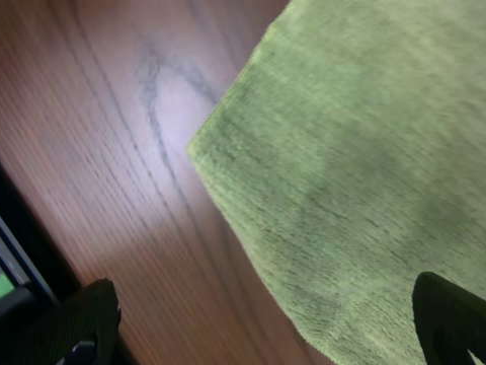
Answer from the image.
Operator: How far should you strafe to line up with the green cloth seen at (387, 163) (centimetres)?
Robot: 7.4 to the right
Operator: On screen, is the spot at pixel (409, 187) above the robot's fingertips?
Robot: yes
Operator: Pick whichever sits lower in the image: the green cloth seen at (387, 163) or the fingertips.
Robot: the fingertips
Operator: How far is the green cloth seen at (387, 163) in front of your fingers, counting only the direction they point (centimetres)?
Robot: 10.5
